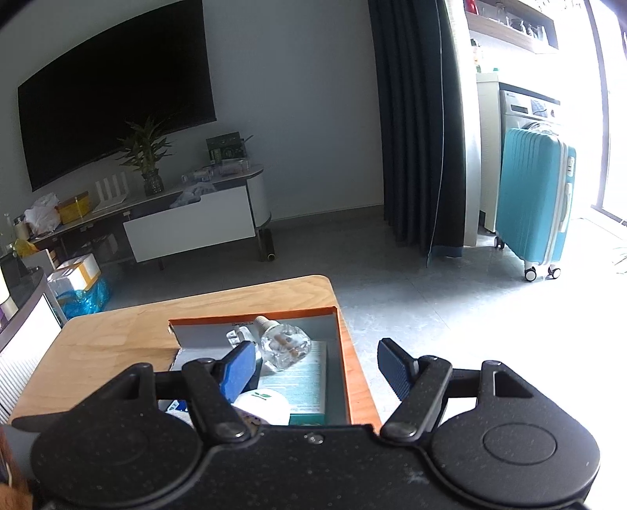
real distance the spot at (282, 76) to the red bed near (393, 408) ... can't see any red bed
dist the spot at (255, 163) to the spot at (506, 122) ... 1312 millimetres
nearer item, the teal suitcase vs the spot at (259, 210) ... the teal suitcase
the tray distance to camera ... 290 millimetres
